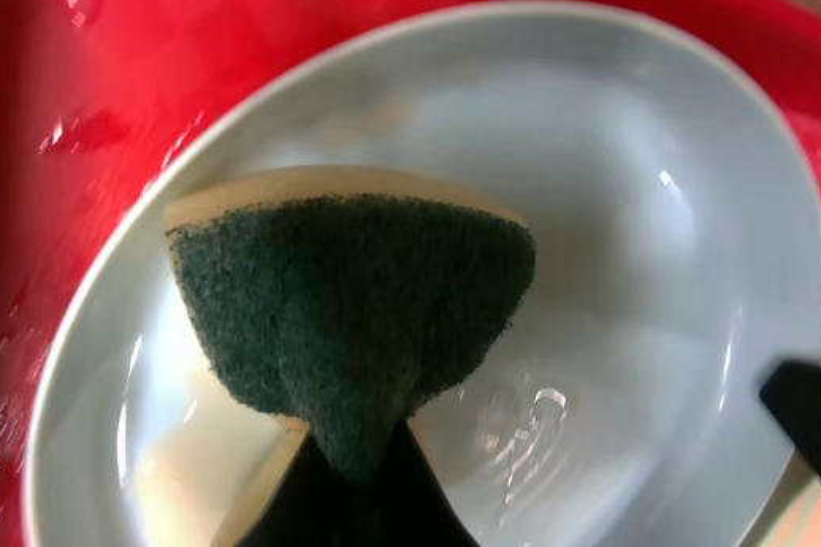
Give me the in-plane correction for aiming the gripper at the green scouring sponge at 352,267.
A. 0.0 inches left / 1.6 inches down
B. 0.0 inches left / 1.6 inches up
B. 0.0 inches left / 1.6 inches up
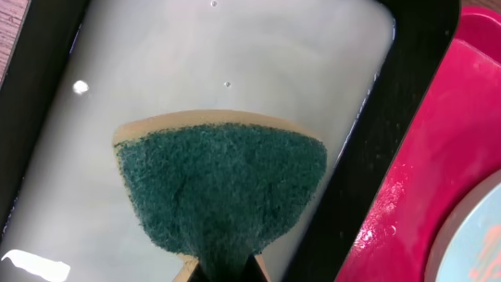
Give me the in-plane correction for aiming the gripper at the green sponge at 223,173.
A. 0.0 inches left / 1.2 inches up
B. 0.0 inches left / 1.2 inches down
A. 0.0 inches left / 1.2 inches up
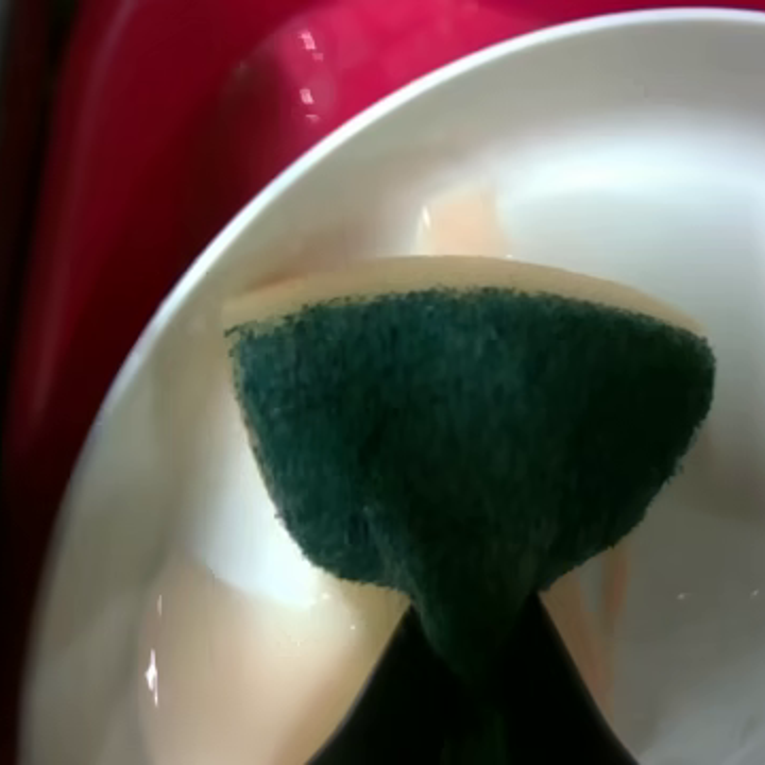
Give me the in-plane correction for aiming the gripper at the red tray at 211,83.
A. 1.4 inches right / 2.7 inches down
B. 1.4 inches left / 2.7 inches down
C. 1.4 inches left / 2.7 inches up
D. 1.4 inches right / 2.7 inches up
C. 1.4 inches left / 2.7 inches up
